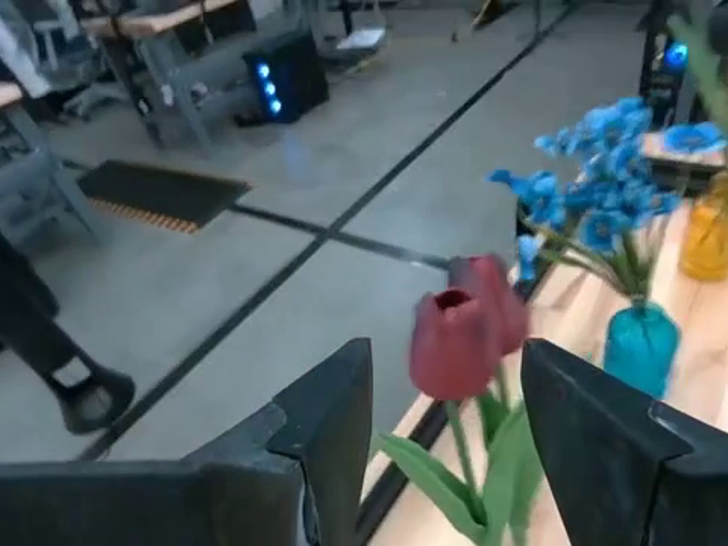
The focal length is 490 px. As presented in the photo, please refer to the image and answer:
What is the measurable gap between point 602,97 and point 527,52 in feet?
3.532

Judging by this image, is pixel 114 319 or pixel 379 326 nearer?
pixel 379 326

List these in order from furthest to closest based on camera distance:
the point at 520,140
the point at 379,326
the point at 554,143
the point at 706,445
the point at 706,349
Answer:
the point at 520,140, the point at 379,326, the point at 706,349, the point at 554,143, the point at 706,445

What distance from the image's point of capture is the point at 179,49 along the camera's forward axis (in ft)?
10.626

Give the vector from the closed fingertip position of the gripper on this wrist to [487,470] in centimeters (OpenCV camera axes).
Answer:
(3.8, 7.1, 11.3)

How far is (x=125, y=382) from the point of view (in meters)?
1.906

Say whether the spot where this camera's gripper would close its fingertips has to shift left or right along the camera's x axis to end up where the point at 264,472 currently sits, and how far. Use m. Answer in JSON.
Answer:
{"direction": "left", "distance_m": 0.028}

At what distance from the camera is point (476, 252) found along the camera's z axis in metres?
2.075

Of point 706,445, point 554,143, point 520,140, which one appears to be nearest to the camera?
point 706,445

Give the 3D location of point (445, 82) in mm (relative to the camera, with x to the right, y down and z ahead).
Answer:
(614, -1428, 3656)

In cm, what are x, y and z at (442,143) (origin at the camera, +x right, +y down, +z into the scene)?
(47.3, -77.7, 292.8)

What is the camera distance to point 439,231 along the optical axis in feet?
7.400

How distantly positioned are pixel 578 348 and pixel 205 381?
1586 mm

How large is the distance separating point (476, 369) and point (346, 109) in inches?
144.75

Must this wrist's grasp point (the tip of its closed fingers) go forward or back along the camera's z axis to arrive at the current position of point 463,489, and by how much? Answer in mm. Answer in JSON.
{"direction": "forward", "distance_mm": 110}

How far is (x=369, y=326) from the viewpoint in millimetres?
1879

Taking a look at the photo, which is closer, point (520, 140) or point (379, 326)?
point (379, 326)

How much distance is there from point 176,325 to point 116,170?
2.041 m

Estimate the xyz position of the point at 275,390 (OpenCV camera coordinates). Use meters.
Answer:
(-0.307, 0.413, 1.746)

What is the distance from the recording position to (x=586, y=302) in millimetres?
593

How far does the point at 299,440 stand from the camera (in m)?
0.064

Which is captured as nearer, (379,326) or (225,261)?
(379,326)

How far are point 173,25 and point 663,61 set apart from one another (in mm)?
2749

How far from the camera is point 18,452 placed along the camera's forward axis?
71.31 inches

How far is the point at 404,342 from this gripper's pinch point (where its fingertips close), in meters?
1.688

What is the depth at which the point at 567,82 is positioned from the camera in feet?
10.565

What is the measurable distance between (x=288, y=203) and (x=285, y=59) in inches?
51.42
